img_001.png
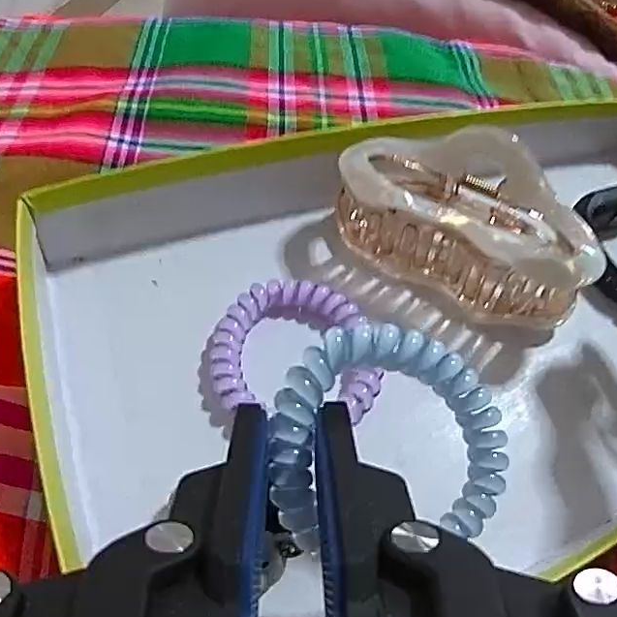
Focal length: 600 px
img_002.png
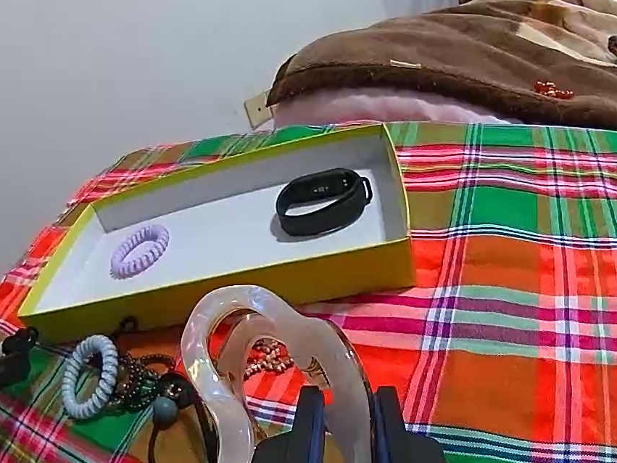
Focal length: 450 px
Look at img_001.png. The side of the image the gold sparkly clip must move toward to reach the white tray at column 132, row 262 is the left.
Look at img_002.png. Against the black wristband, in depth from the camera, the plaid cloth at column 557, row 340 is closer.
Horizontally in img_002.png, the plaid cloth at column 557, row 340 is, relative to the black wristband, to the right.
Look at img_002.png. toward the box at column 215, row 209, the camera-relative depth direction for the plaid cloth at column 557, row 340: farther
